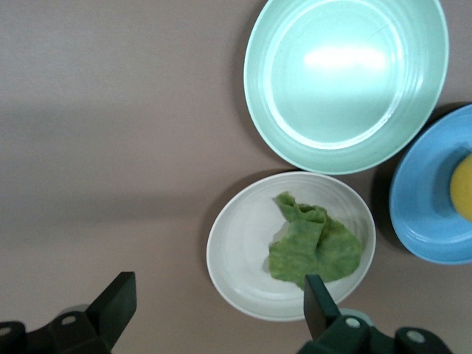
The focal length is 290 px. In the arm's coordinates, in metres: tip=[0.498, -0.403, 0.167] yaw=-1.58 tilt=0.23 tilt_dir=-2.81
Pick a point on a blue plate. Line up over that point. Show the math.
Blue plate: pixel (430, 228)
Going straight down, the gripper lands at: (217, 190)
Gap right in the image ≈ 0.268 m
Gap up in the image ≈ -0.061 m
Image right, in the arm's axes = (cos(yaw), sin(yaw)) = (cos(-1.58), sin(-1.58)) = (-0.009, -1.000)
Image up, in the arm's axes = (-sin(yaw), cos(yaw)) = (1.000, -0.009)
Move = gap right * image right + gap up * image up = 0.268 * (-0.009, -1.000) + (-0.061) * (1.000, -0.009) = (-0.063, -0.267) m
New position = tip + move = (0.498, -0.403) + (-0.063, -0.267) = (0.435, -0.670) m
Distance to move = sqrt((-0.063)^2 + (-0.267)^2) = 0.274 m
Lined up to begin with (within 0.02 m)? 0.274 >= 0.02, so no
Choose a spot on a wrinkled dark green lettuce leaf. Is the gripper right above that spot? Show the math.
Wrinkled dark green lettuce leaf: pixel (318, 246)
Going straight down, the gripper lands at: (217, 190)
Gap right in the image ≈ 0.117 m
Gap up in the image ≈ -0.068 m
Image right, in the arm's axes = (cos(yaw), sin(yaw)) = (cos(-1.58), sin(-1.58)) = (-0.009, -1.000)
Image up, in the arm's axes = (-sin(yaw), cos(yaw)) = (1.000, -0.009)
Move = gap right * image right + gap up * image up = 0.117 * (-0.009, -1.000) + (-0.068) * (1.000, -0.009) = (-0.069, -0.116) m
New position = tip + move = (0.498, -0.403) + (-0.069, -0.116) = (0.429, -0.519) m
Distance to move = sqrt((-0.069)^2 + (-0.116)^2) = 0.135 m
Lined up (within 0.02 m)? 0.135 >= 0.02, so no
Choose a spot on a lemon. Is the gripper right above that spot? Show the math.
Lemon: pixel (461, 181)
Going straight down, the gripper lands at: (217, 190)
Gap right in the image ≈ 0.272 m
Gap up in the image ≈ 0.010 m
Image right, in the arm's axes = (cos(yaw), sin(yaw)) = (cos(-1.58), sin(-1.58)) = (-0.009, -1.000)
Image up, in the arm's axes = (-sin(yaw), cos(yaw)) = (1.000, -0.009)
Move = gap right * image right + gap up * image up = 0.272 * (-0.009, -1.000) + 0.010 * (1.000, -0.009) = (0.008, -0.272) m
New position = tip + move = (0.498, -0.403) + (0.008, -0.272) = (0.506, -0.675) m
Distance to move = sqrt(0.008^2 + (-0.272)^2) = 0.272 m
Lined up (within 0.02 m)? 0.272 >= 0.02, so no
